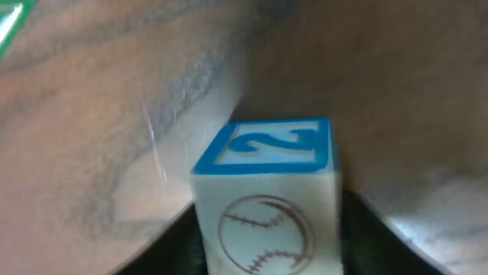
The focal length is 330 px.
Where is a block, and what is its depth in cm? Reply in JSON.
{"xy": [267, 179], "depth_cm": 6.7}
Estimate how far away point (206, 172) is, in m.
0.069
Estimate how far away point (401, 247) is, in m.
0.063
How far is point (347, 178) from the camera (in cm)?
9.4
